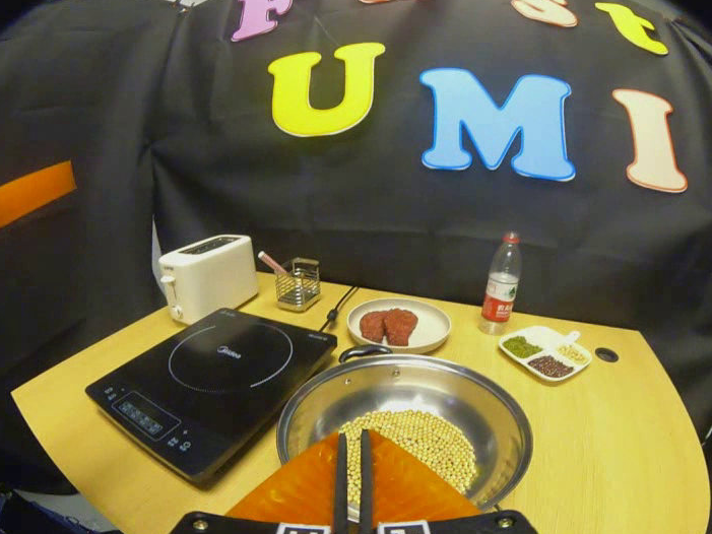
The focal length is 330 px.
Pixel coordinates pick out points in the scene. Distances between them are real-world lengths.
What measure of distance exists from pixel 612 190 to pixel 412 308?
56.2cm

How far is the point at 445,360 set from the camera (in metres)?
0.40

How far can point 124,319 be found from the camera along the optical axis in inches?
40.39

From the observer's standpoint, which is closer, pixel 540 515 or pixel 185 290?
pixel 540 515

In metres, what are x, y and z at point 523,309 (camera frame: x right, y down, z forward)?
(0.395, 0.103, 0.685)

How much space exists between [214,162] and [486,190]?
0.75 metres

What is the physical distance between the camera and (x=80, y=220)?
2.964 ft

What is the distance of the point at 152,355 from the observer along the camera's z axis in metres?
0.40

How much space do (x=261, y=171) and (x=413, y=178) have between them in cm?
41.2

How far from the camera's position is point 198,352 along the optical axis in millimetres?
425

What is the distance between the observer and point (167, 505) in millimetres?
203

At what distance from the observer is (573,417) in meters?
0.34

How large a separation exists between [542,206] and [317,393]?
621 mm

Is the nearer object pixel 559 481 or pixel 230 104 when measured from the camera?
pixel 559 481

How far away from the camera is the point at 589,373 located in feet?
1.44

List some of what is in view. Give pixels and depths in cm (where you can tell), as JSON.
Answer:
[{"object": "white toaster", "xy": [206, 275], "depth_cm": 58.7}, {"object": "bottle", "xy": [500, 283], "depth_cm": 57.6}, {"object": "steel pot", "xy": [407, 395], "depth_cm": 39.5}, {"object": "wooden table", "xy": [616, 476]}, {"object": "wire holder", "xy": [303, 281]}, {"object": "black induction cooktop", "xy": [214, 376], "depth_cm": 37.9}]

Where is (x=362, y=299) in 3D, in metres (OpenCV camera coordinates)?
(0.015, 0.088, 0.765)

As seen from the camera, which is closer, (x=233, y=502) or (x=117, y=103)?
(x=233, y=502)
